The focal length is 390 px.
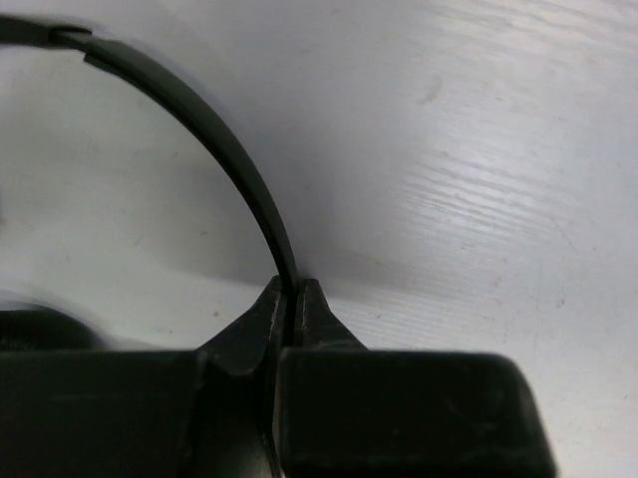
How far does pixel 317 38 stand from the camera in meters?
0.108

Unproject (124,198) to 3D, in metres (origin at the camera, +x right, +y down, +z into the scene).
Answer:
(-0.070, -0.016, 0.146)

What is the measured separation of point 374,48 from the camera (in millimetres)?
107

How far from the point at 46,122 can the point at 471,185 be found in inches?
5.71

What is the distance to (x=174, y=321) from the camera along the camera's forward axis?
6.87 inches

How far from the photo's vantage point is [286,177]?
13.1 cm

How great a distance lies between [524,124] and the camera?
111mm

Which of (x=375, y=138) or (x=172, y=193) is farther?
(x=172, y=193)

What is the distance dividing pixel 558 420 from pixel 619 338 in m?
0.051

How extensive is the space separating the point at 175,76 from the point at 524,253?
0.417 feet

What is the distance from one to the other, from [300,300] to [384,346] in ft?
0.195

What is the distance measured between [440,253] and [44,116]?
0.476ft

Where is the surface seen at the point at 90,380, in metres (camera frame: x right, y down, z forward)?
(-0.019, 0.012, 0.033)

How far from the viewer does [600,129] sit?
0.357ft

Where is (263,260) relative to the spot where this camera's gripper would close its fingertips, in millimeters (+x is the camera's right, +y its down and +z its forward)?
(-13, -10, 0)

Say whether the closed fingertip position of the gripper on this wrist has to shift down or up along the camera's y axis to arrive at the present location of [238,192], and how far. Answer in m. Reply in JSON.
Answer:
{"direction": "up", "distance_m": 0.034}

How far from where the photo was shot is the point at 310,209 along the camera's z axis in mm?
136

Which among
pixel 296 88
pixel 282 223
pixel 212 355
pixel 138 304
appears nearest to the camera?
pixel 212 355

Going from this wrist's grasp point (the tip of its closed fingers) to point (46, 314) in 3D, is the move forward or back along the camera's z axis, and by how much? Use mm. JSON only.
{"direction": "forward", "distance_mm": 33}

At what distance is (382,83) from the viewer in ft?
0.366

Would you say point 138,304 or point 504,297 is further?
point 138,304

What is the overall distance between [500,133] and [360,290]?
0.236ft

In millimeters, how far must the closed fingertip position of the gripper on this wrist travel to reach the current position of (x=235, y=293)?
28

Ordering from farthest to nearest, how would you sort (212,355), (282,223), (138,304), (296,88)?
(138,304) > (282,223) > (296,88) > (212,355)

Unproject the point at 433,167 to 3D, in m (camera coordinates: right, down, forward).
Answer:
(0.038, -0.023, 0.122)

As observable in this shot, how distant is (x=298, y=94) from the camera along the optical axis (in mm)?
117

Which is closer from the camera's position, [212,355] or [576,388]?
[212,355]
